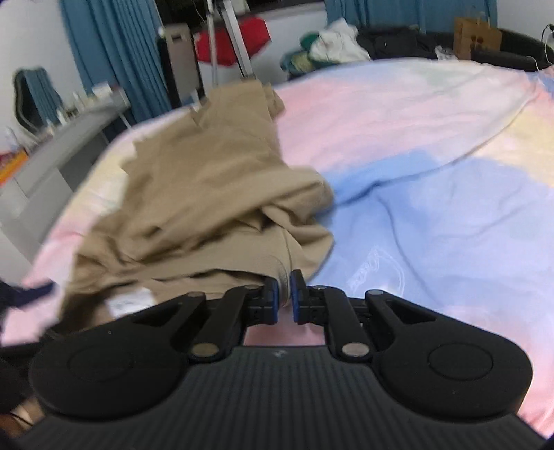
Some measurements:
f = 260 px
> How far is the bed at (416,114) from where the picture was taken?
35.0 cm
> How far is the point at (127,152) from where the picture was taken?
50.1 cm
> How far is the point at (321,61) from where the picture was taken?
104.6 cm
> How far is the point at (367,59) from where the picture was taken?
96.2 cm
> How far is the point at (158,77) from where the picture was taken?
145.6 cm
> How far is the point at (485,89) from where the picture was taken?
37.6 cm
